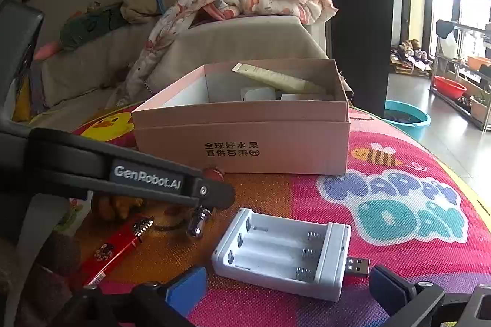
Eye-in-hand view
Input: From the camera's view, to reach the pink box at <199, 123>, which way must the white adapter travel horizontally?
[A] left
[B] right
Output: [A] left
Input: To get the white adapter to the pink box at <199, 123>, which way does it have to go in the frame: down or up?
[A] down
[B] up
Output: [B] up
